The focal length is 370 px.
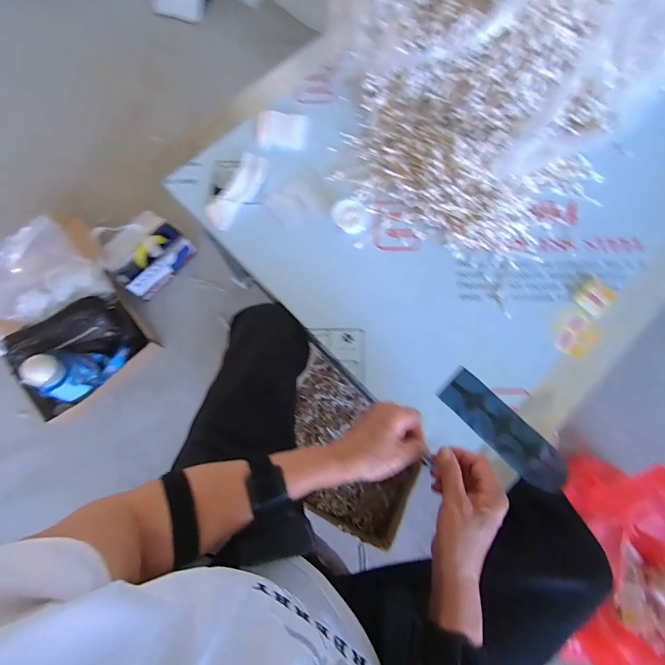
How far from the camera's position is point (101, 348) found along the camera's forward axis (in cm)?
95.6

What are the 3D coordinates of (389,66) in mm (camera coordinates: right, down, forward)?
(94, -438, 612)

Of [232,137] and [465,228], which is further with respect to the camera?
[232,137]

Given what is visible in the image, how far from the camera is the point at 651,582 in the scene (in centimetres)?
72.6

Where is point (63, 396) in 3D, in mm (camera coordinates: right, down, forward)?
(-647, 153, 892)

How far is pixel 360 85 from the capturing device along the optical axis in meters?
0.63

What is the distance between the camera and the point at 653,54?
532 millimetres

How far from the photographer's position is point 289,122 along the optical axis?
0.66 meters

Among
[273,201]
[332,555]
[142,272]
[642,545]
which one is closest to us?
[332,555]

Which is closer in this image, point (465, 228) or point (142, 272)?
point (465, 228)

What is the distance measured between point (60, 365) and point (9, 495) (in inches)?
17.02

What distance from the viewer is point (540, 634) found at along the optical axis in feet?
1.48

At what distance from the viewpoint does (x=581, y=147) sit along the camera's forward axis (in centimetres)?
61.0

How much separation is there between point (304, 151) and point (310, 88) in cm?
15.8

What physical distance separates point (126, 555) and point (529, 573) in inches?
20.22

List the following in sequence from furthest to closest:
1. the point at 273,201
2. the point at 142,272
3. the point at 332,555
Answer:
the point at 142,272, the point at 273,201, the point at 332,555

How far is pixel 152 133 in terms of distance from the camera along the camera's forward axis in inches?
55.77

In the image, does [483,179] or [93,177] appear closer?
[483,179]

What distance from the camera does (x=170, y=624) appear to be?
0.18 metres

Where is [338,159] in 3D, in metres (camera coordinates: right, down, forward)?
(0.011, -0.303, 0.649)

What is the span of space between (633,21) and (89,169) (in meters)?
1.58

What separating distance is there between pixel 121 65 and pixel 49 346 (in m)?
1.12

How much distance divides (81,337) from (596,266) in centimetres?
110.9
